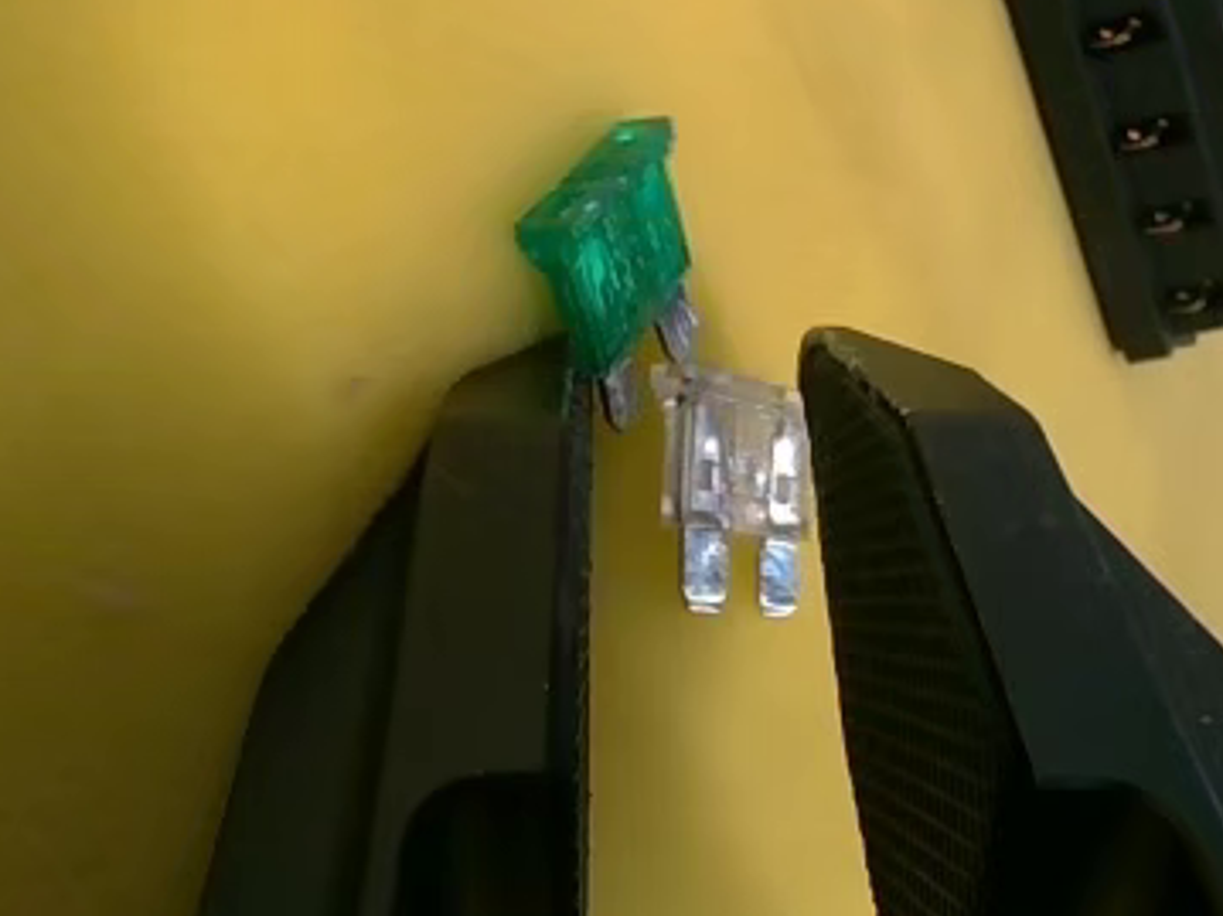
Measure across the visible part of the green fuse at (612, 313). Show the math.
Actual size ≈ 2.1 cm
Edges: (591, 147), (626, 424)
Size in the image = √((626 − 591)² + (424 − 147)²) = 279 px
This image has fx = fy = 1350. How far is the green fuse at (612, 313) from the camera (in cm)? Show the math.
Depth = focal length × actual size / size in the image = 1350 × 2.1 / 279 = 10.2 cm
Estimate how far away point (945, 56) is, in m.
0.180
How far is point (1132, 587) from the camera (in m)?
0.066
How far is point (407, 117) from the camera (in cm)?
9.0
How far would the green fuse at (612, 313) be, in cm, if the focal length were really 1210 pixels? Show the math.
Depth = focal length × actual size / size in the image = 1210 × 2.1 / 279 = 9.1 cm
